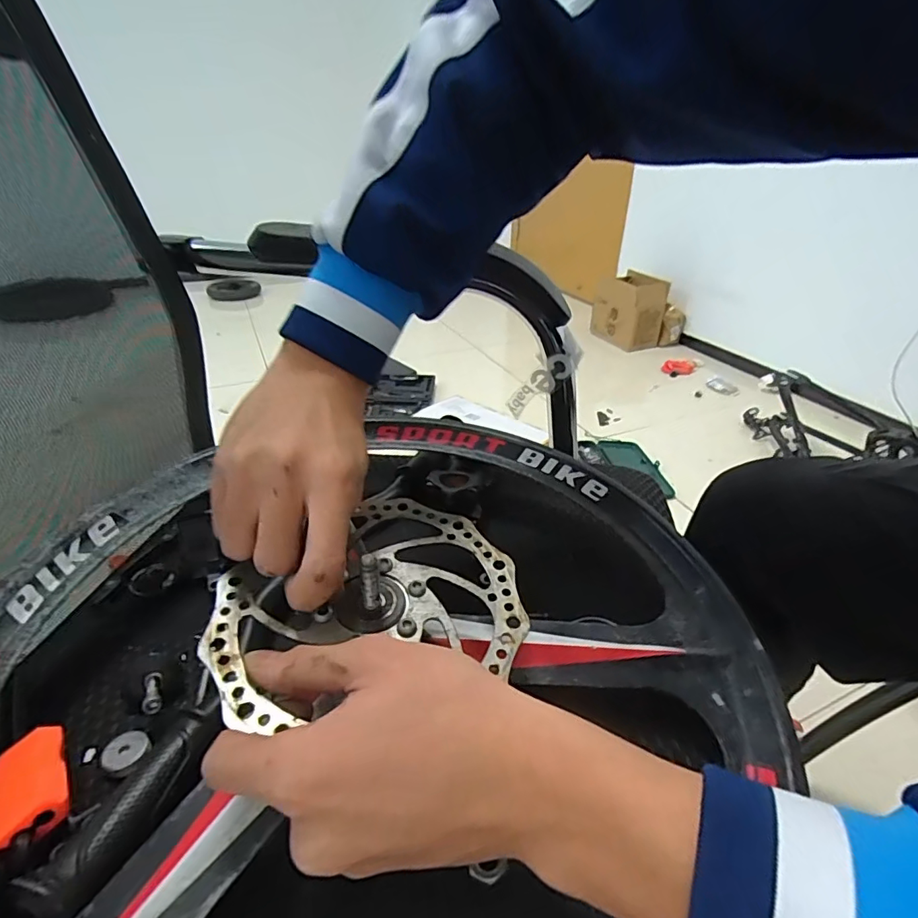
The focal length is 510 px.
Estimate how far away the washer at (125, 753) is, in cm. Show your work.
Opposite edges: (144, 731), (104, 771)
Physical size ≈ 2.9 cm
Size in the image = √((144 - 104)² + (771 - 731)²) = 57 px
Depth = focal length · physical size / size in the image = 510 · 2.9 / 57 = 25.9 cm
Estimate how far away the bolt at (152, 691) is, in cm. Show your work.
Opposite edges: (152, 672), (152, 715)
Physical size ≈ 2.4 cm
Size in the image = 715 - 672 = 43 px
Depth = focal length · physical size / size in the image = 510 · 2.4 / 43 = 28.5 cm
